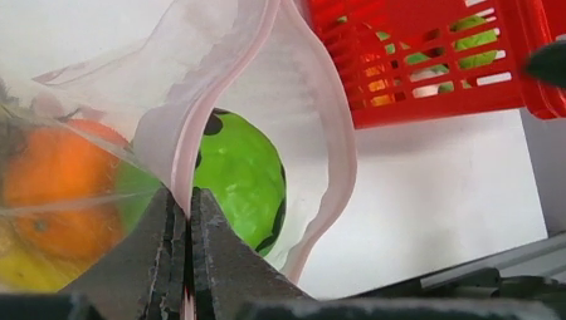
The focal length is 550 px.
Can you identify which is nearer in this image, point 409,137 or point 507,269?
point 409,137

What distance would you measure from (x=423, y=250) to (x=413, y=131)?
5.47 inches

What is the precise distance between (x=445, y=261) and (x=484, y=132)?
19.4 cm

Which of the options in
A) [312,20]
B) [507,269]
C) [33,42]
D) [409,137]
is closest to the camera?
[33,42]

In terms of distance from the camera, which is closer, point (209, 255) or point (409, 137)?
point (209, 255)

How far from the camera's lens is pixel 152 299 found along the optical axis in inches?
3.02

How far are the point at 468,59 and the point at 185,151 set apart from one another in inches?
14.87

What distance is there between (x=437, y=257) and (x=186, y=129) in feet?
1.941

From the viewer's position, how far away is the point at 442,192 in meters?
0.698

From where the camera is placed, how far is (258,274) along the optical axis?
9.1 cm

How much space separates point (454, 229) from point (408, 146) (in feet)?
0.392

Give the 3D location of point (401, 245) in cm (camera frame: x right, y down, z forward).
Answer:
(12.8, 9.3, 64.2)

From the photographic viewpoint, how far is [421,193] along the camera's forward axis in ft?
2.218

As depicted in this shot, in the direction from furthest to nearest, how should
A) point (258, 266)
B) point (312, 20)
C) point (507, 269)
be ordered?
1. point (507, 269)
2. point (312, 20)
3. point (258, 266)

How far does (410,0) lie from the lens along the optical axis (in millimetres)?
479

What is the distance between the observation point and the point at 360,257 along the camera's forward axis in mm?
600

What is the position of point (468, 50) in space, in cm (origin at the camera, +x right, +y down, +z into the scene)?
(13.9, -8.5, 44.3)

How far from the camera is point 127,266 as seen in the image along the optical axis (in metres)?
0.089

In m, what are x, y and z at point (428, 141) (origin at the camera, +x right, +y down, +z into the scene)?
(0.171, -0.025, 0.698)

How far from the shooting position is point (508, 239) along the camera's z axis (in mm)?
771

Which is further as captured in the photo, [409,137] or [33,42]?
[409,137]

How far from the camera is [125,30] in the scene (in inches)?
18.42
